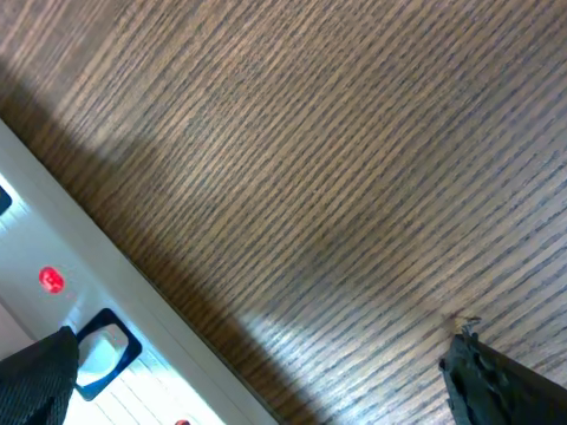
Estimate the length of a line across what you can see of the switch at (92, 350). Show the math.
Real size ≈ 1.1 cm
Edges: (82, 340), (112, 370)
Apparent size = √((112 − 82)² + (370 − 340)²) = 42 px
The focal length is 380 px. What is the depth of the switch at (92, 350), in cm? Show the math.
Distance = focal length × real size / apparent size = 380 × 1.1 / 42 = 10.0 cm
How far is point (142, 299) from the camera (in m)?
0.110
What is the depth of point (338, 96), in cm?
9.8
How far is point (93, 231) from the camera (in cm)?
11.7
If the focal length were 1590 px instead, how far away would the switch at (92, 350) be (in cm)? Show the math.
Distance = focal length × real size / apparent size = 1590 × 1.1 / 42 = 41.6 cm
